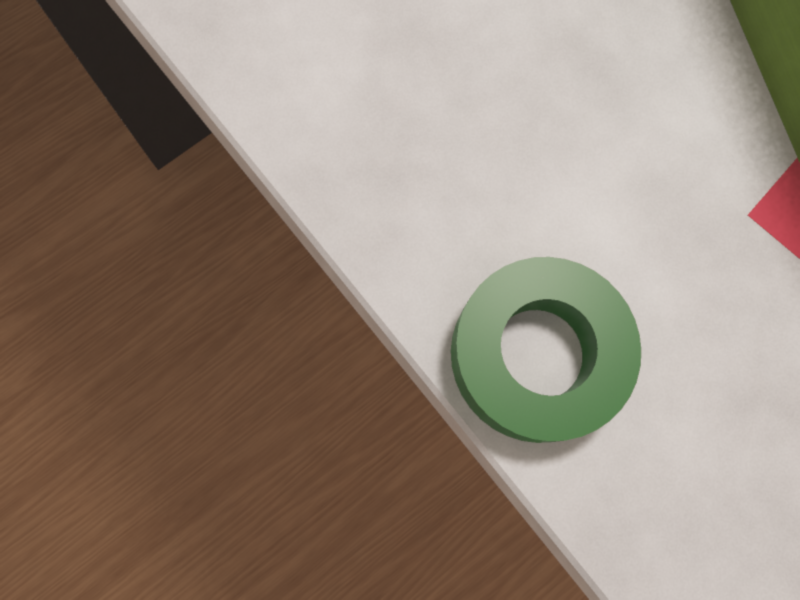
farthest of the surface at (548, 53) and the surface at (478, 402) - the surface at (548, 53)
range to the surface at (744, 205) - 29 centimetres
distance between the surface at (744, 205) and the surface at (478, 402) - 13 centimetres
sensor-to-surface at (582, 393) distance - 25 centimetres
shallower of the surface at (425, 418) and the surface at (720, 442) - the surface at (720, 442)
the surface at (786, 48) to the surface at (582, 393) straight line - 15 centimetres
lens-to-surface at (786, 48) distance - 28 centimetres
